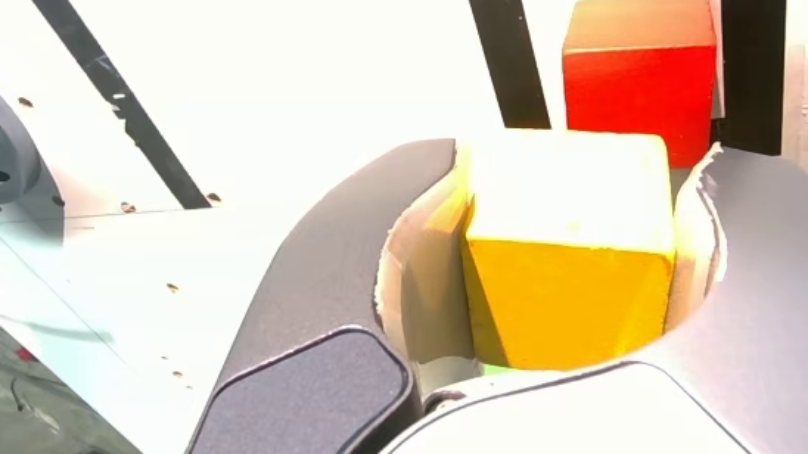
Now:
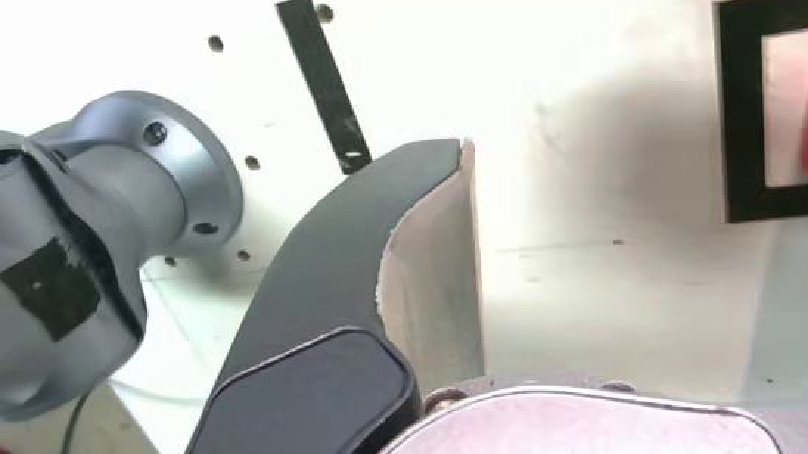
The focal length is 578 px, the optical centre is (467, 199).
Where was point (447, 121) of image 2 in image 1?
[198, 58]
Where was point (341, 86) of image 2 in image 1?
[78, 17]
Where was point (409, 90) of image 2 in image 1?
[148, 22]
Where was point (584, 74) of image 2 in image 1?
[323, 1]
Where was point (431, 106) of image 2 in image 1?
[176, 41]
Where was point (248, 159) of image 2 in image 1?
[21, 101]
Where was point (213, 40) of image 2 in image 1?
out of view
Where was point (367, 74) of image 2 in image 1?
[100, 3]
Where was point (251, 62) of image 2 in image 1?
out of view
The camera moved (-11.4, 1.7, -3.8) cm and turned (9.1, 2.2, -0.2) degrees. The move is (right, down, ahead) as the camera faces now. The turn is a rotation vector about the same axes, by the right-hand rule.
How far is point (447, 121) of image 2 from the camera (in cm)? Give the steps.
In image 1: (198, 58)
Lens distortion: small
Corrected for the turn = (198, 58) rotated by (-9.1, -2.2, 0.2) degrees = (178, 150)
Parallax in x = 178 − 447 = -269 px
Pixels from centre = 178 − 467 = -289 px
Depth = (focal length × move right − pixels from centre × move ahead) / parallax = (578 × (-11.4) − (-289) × (-3.8)) / (-269) = (-6589.2 − 1098.2) / (-269) = -7687.4 / (-269) = 28.6 cm
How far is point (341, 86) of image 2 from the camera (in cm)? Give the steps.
In image 1: (78, 17)
Lens distortion: small
Corrected for the turn = (78, 17) rotated by (-9.1, -2.2, 0.2) degrees = (61, 109)
Parallax in x = 61 − 341 = -280 px
Pixels from centre = 61 − 467 = -406 px
Depth = (focal length × move right − pixels from centre × move ahead) / parallax = (578 × (-11.4) − (-406) × (-3.8)) / (-280) = (-6589.2 − 1542.8) / (-280) = -8132 / (-280) = 29.0 cm
